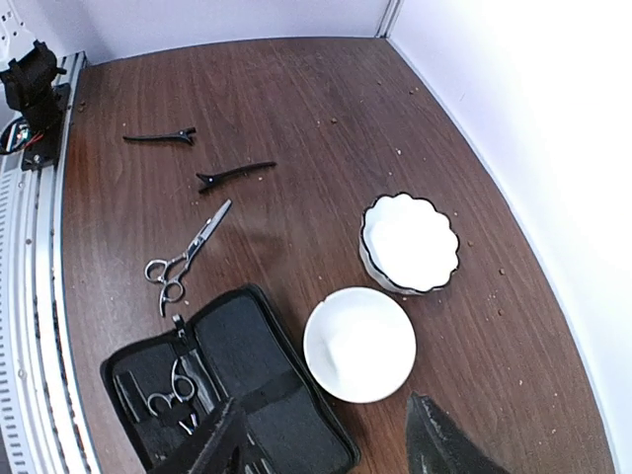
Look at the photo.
how far ahead of the gripper tips is the scalloped white bowl at column 410, row 242 along its axis
Give it in centimeters. No need to be exact. Number only.
34
how far ahead of the gripper tips is the open black zip case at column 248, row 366 along its axis
Give it in centimeters. No need to be exact. Number only.
17
how far ahead of the gripper tips is the round white bowl at column 357, row 342 along its axis
Give it in centimeters. No need to be exact. Number only.
19
